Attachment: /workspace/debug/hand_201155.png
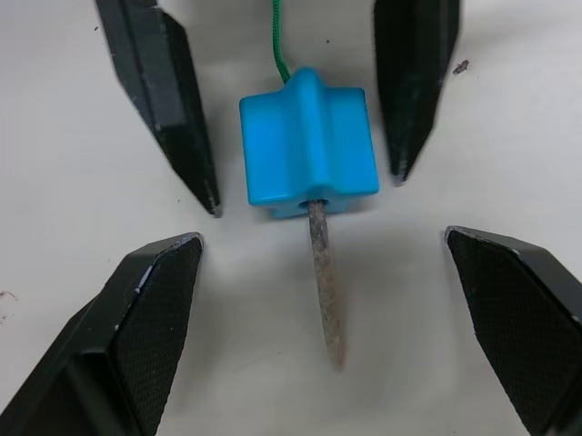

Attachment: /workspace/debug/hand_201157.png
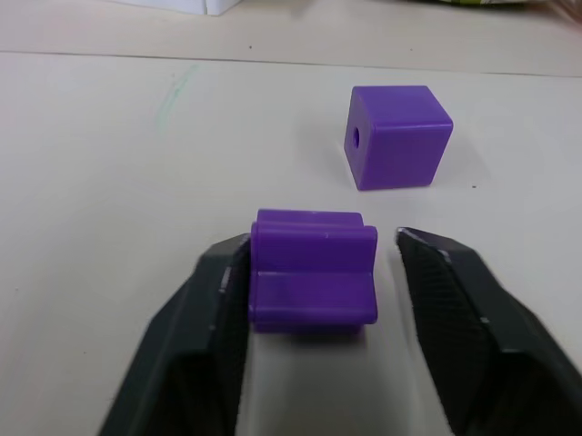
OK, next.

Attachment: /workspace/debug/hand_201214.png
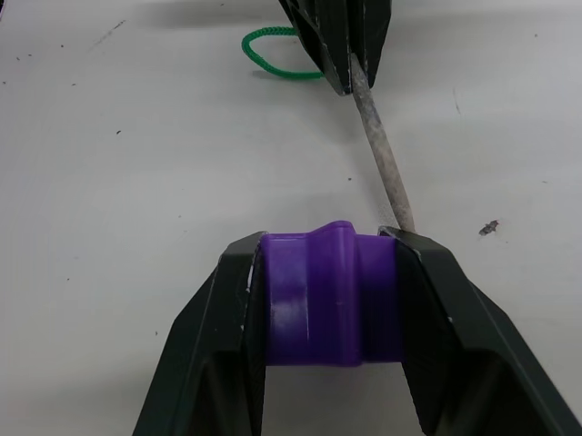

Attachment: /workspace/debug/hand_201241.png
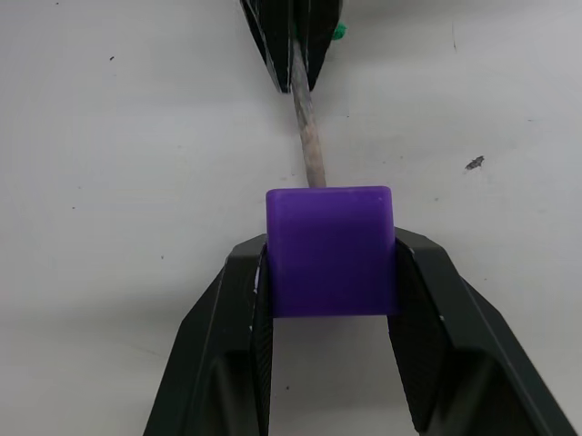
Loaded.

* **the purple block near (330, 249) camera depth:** 0.079 m
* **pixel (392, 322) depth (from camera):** 0.083 m
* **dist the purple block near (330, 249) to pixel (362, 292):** 0.011 m
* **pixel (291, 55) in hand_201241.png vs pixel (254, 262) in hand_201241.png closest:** Pixel (254, 262) in hand_201241.png
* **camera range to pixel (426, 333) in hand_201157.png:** 0.080 m
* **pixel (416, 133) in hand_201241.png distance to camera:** 0.113 m
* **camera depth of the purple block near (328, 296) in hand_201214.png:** 0.077 m
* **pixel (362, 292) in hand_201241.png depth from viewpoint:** 0.077 m
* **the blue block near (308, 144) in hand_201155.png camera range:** 0.083 m
